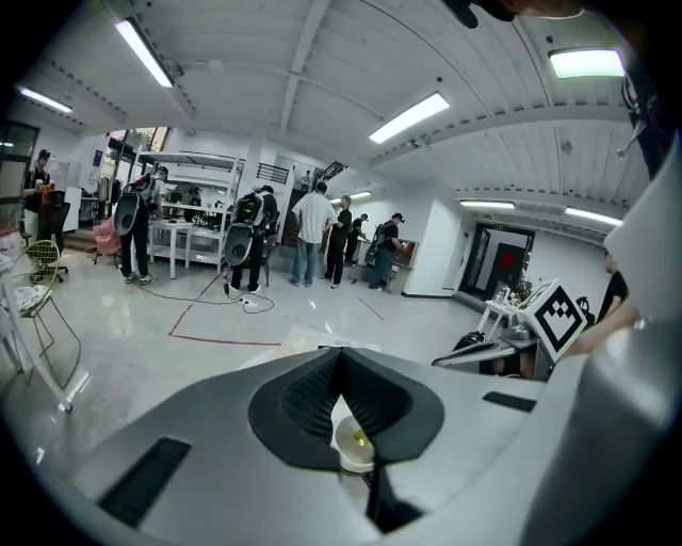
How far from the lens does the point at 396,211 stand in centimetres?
399.9

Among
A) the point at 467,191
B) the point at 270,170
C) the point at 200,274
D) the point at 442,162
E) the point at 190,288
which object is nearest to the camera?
the point at 190,288

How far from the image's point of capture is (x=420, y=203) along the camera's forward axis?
340.1 centimetres

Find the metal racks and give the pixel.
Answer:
(197, 161)

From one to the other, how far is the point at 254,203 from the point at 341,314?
177.5 cm

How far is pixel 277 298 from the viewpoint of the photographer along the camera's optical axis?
2110 mm

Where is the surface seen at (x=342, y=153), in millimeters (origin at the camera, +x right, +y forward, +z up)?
(80, 2996, 2541)

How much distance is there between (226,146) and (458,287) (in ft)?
35.364

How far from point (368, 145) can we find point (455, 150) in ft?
5.257

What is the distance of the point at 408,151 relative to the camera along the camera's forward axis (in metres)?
2.243

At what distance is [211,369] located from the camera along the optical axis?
0.810 metres

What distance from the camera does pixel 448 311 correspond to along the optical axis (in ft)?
10.366

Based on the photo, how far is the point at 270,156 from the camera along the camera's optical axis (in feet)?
21.666

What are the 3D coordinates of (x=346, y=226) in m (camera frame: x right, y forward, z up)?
(0.151, 2.989, 0.847)

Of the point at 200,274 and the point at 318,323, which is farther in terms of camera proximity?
the point at 200,274

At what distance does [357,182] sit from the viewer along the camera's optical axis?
4.653 meters

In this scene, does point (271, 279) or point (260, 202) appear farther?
point (271, 279)

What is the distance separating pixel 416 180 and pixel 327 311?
148.10 inches
